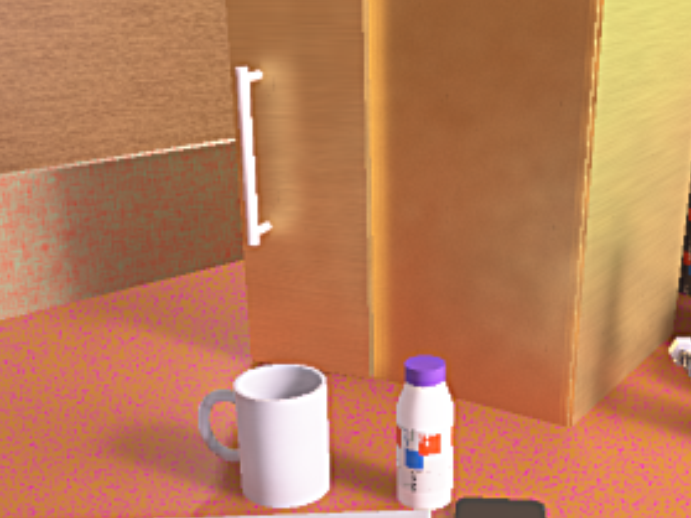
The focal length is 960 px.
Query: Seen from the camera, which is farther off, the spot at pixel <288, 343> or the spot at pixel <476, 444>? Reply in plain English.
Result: It would be the spot at pixel <288, 343>.
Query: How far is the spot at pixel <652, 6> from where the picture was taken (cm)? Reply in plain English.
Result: Roughly 83.4 cm from the viewpoint.
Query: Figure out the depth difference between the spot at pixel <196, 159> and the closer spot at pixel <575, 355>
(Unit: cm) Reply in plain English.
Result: by 46.9 cm
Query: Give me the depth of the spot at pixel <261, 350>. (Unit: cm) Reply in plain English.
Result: About 100.3 cm from the camera.
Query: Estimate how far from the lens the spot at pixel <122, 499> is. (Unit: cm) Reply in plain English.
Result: Estimated at 74.9 cm.
